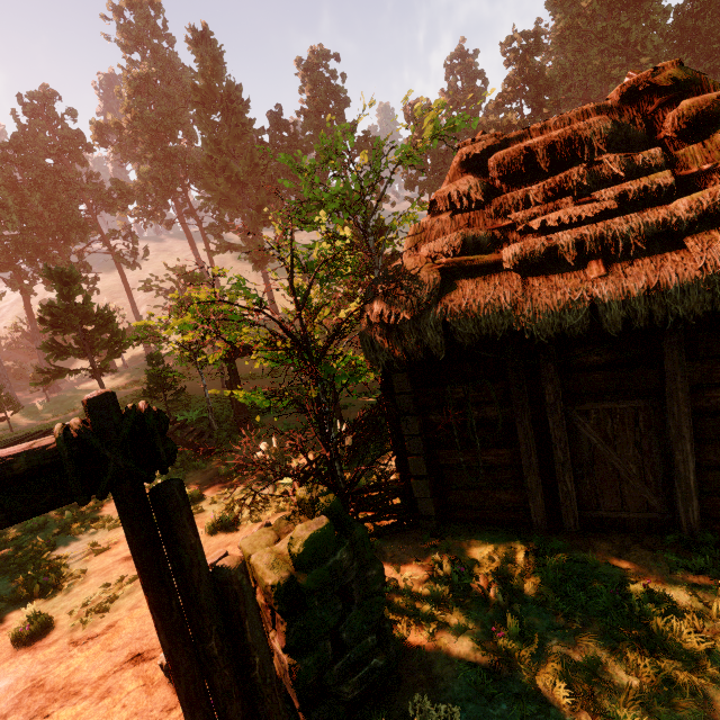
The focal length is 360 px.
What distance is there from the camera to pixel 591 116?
5.42 meters

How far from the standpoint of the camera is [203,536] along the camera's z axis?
7574 millimetres

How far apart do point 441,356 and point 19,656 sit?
7.63 metres

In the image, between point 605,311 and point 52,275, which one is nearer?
point 605,311

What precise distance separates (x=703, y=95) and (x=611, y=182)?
1.62 meters

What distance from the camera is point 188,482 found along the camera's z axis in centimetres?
1098

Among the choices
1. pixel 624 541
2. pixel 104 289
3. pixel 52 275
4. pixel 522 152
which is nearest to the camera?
pixel 624 541

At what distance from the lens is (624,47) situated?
3525 centimetres

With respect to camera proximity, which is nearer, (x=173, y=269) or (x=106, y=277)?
(x=173, y=269)

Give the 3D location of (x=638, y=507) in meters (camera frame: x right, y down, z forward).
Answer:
(4.02, 2.14, 5.20)

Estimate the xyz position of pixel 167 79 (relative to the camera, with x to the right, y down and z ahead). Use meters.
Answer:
(-25.07, -36.47, 46.78)

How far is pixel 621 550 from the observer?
4887 millimetres

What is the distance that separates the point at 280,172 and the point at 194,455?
4151 centimetres

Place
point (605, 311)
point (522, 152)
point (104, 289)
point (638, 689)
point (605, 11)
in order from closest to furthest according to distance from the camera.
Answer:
point (638, 689) → point (605, 311) → point (522, 152) → point (605, 11) → point (104, 289)

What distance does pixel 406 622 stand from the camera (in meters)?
4.55

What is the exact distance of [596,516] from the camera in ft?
17.9

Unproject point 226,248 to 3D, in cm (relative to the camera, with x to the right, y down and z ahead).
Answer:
(-1604, -1347, 4331)

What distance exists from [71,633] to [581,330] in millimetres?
8551

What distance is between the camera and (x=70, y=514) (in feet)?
30.9

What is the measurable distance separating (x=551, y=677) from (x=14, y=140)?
172 ft

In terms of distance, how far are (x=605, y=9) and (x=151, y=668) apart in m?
56.1

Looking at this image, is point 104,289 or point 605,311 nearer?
point 605,311

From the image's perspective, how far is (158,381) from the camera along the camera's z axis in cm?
1775
